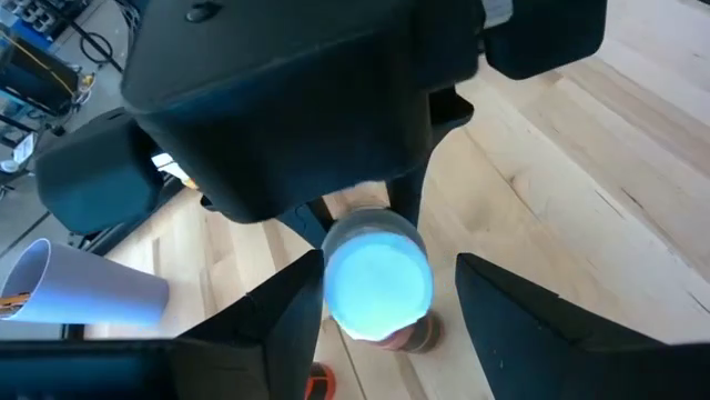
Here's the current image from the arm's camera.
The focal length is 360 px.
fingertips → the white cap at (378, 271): 0.026 meters
